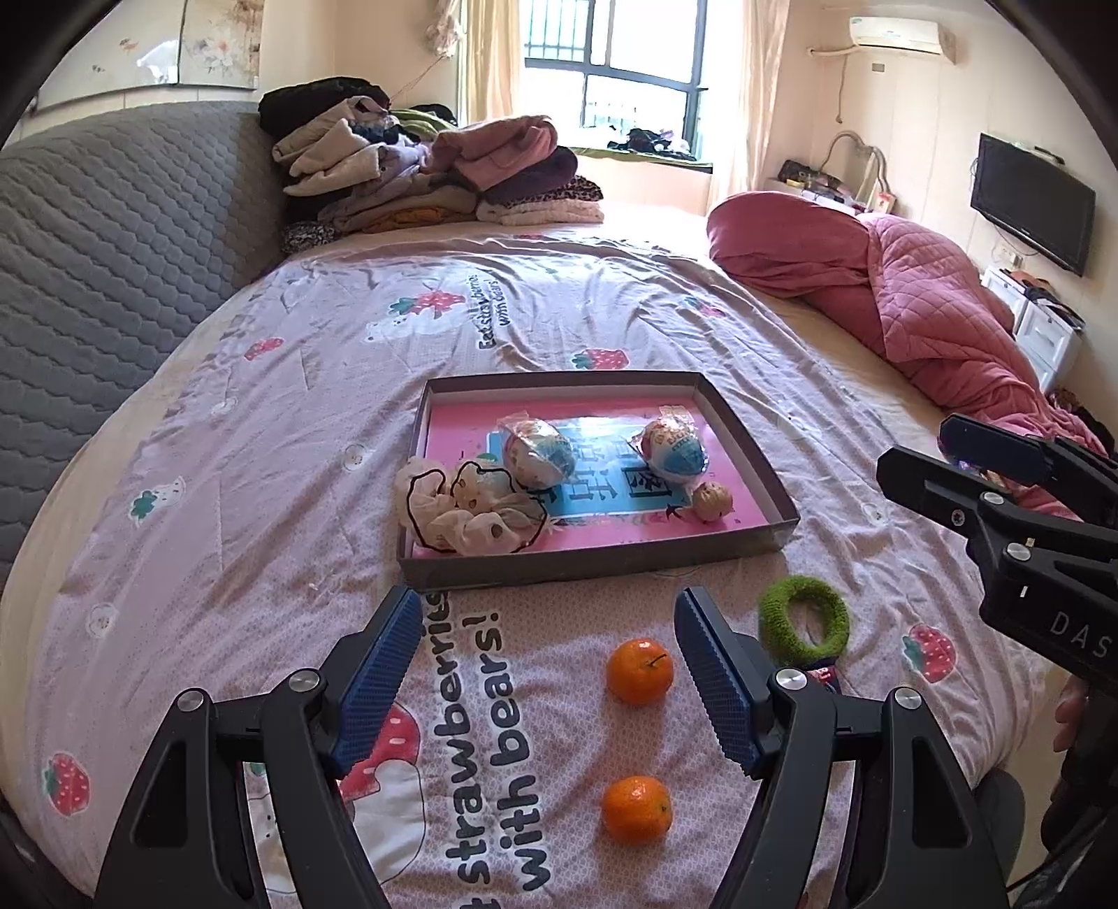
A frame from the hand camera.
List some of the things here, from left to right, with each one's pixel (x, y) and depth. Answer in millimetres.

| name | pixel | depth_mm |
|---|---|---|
| folded clothes pile | [351, 162] | 873 |
| shallow rectangular box lid | [514, 392] | 444 |
| plastic wrapped ball | [538, 456] | 317 |
| plastic wrapped ball | [671, 447] | 336 |
| plastic wrapped ball | [711, 500] | 318 |
| green fuzzy ring | [778, 634] | 243 |

